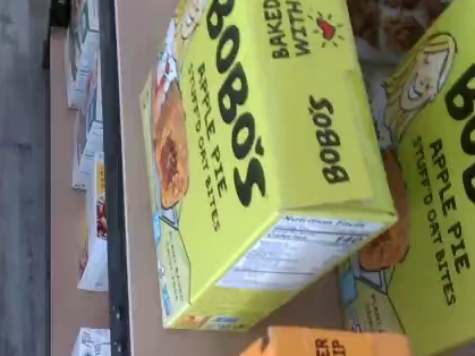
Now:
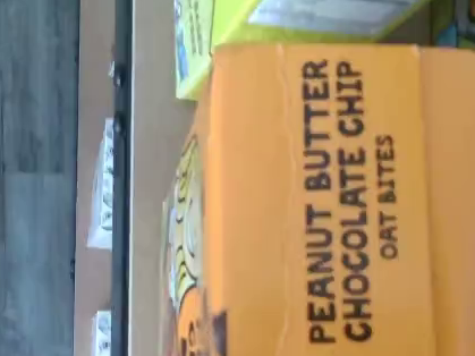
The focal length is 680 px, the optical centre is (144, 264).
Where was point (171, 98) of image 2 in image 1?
[160, 327]
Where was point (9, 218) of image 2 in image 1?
out of view
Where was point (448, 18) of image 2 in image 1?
[346, 268]
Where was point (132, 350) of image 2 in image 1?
out of view
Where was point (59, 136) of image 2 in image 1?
[32, 342]
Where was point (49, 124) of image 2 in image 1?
[22, 332]
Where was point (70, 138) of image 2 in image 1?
[42, 344]
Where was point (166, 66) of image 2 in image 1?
[154, 305]
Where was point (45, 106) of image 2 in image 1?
[19, 316]
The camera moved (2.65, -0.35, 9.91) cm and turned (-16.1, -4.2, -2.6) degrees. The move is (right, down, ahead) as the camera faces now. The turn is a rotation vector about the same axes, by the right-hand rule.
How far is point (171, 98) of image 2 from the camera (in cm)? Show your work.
In image 1: (160, 327)
Lens distortion: small
Without the rotation = (160, 327) rotated by (16.1, 4.2, 2.6) degrees = (212, 136)
Shift in x = 212 - 171 = 41 px
Pixels from centre = 212 - 144 = 68 px
Depth = (focal length · move right - pixels from centre · move ahead) / shift = (680 · 2.65 - 68 · 9.91) / 41 = (1802 - 673.88) / 41 = 1128.12 / 41 = 27.5 cm
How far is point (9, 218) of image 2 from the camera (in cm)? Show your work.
In image 1: out of view, so can't triangulate
Estimated depth ≈ 97.2 cm
